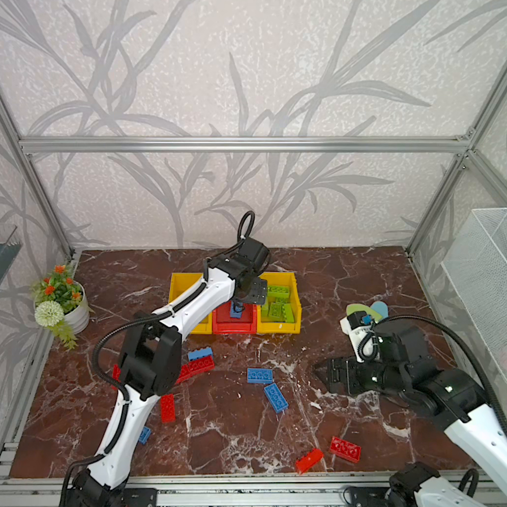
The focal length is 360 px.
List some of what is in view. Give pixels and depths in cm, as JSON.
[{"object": "green lego long", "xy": [280, 312], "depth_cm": 103.3}, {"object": "blue lego", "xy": [261, 375], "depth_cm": 92.5}, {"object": "white flower pot", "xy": [78, 317], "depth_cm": 95.3}, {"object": "blue lego", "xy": [278, 400], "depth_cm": 87.8}, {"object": "artificial orange flower plant", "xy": [57, 297], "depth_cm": 92.4}, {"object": "red lego studs up", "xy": [168, 416], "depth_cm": 85.6}]
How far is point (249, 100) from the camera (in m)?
0.897
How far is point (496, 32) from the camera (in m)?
0.785
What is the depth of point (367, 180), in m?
1.073
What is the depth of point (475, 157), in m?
0.942
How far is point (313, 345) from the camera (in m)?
1.001
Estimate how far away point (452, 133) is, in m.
0.956
